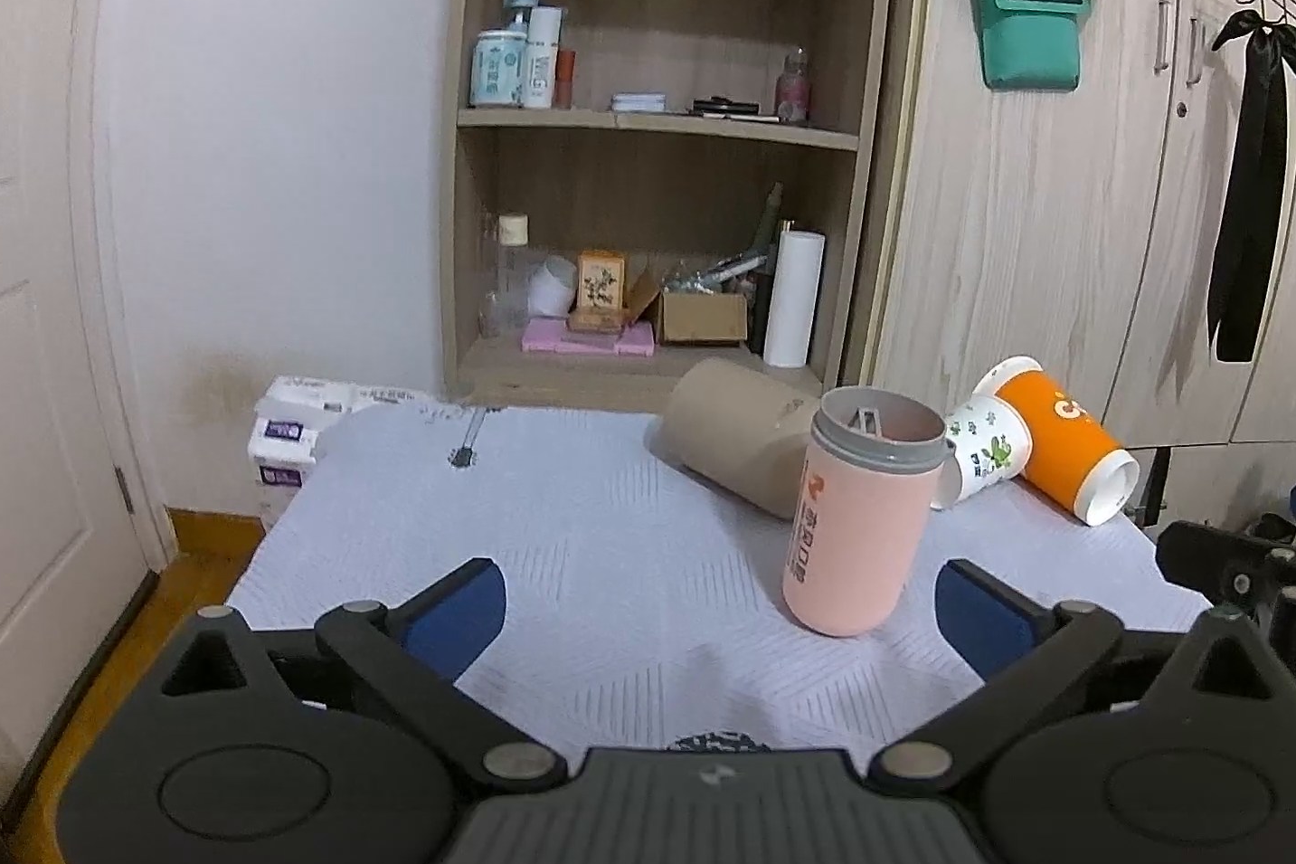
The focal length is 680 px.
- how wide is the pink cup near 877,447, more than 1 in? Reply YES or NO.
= YES
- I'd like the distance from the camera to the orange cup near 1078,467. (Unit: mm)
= 425
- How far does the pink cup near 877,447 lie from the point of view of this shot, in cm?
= 26.7
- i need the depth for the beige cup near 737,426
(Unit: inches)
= 15.6
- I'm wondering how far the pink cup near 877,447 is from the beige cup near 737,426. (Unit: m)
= 0.139
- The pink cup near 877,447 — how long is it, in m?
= 0.120
